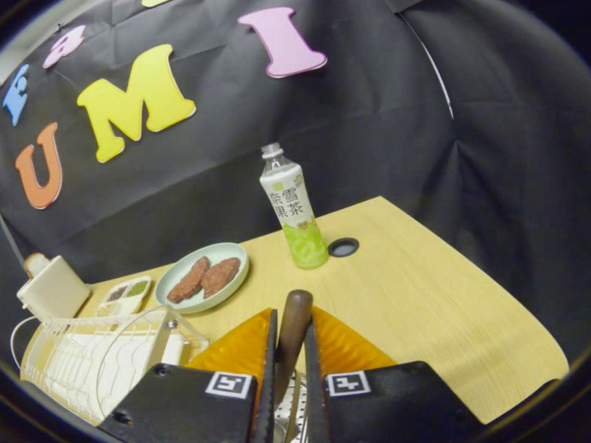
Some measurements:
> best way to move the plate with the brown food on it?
Keep it level and move slowly so the two pieces don't slide off.
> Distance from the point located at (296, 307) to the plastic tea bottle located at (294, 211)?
Roughly 212 mm.
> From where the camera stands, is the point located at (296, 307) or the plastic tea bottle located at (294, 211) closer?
The point located at (296, 307) is closer to the camera.
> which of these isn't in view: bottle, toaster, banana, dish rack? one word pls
Banana
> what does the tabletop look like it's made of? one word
Wood
